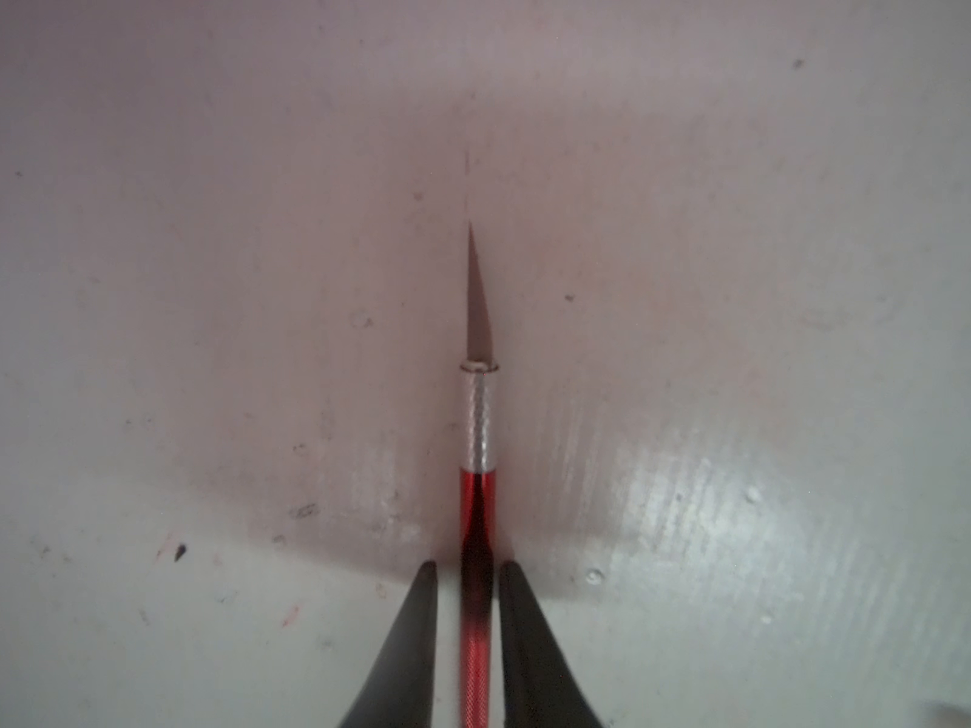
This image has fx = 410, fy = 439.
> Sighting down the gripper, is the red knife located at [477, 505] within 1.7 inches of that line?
Yes.
